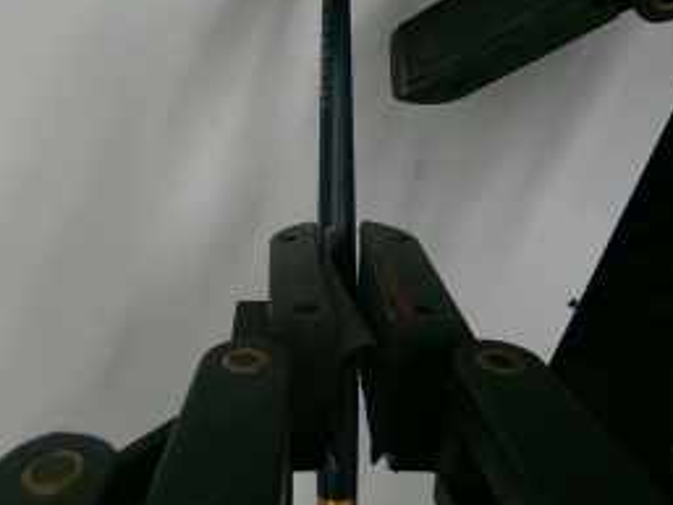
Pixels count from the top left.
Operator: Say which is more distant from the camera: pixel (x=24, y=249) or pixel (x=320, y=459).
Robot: pixel (x=24, y=249)
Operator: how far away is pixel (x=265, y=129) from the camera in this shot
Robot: around 148 millimetres
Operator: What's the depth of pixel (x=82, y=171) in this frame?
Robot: around 142 millimetres
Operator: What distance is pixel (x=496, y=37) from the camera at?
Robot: around 108 millimetres
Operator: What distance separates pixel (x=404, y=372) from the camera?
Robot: around 75 millimetres
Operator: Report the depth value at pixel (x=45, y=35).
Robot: around 138 millimetres
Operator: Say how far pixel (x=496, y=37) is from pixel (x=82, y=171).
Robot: around 103 millimetres
